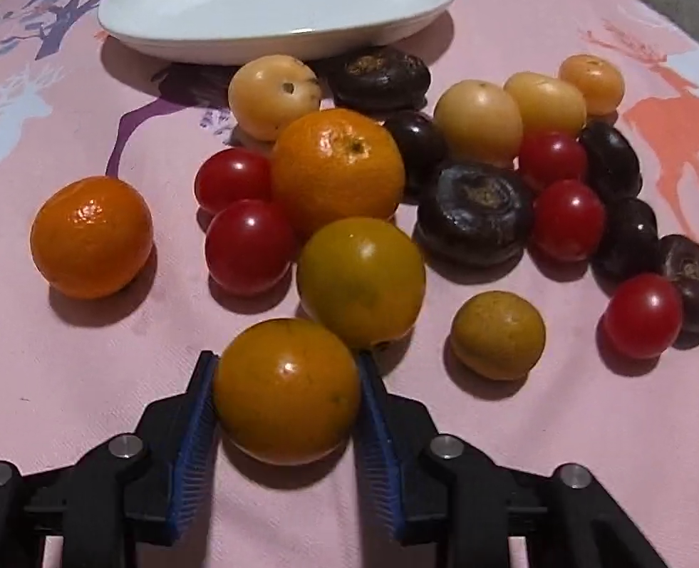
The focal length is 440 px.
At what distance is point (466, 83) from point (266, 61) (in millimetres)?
88

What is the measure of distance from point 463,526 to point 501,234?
105 mm

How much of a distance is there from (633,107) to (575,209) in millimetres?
162

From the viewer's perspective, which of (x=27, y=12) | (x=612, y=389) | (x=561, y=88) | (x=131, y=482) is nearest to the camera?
(x=131, y=482)

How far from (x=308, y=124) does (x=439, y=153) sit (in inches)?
2.12

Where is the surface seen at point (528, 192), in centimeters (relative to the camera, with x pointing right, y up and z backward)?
(6.9, 3.4, -15.6)

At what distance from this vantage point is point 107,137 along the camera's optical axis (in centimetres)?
19.3

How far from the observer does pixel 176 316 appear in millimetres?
141

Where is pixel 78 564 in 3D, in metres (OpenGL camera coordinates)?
(-0.036, -0.041, -0.044)

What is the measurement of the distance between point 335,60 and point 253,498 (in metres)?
0.205

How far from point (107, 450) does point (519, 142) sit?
18.0 cm

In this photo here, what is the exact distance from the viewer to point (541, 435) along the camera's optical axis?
122 mm

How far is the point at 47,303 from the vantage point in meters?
0.138

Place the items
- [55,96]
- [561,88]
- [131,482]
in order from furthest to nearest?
1. [55,96]
2. [561,88]
3. [131,482]

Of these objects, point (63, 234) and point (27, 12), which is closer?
point (63, 234)

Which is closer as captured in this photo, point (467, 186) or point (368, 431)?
point (368, 431)

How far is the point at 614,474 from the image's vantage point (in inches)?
4.45

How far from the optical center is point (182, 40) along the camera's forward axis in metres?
0.183

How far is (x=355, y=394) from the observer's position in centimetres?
10.6

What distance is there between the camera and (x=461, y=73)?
0.232 metres

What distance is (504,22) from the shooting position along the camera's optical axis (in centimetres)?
28.1

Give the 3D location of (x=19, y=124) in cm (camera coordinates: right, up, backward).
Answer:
(-20.4, 9.9, -20.4)

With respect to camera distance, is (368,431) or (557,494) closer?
(557,494)
